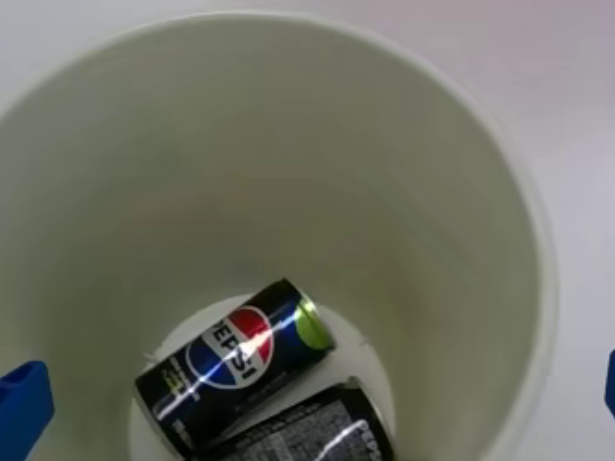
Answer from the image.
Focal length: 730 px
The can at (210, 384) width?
Around 2.0 inches, I'd say.
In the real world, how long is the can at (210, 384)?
My estimate is 4.0 inches.
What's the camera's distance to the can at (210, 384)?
I'd estimate 15.1 inches.
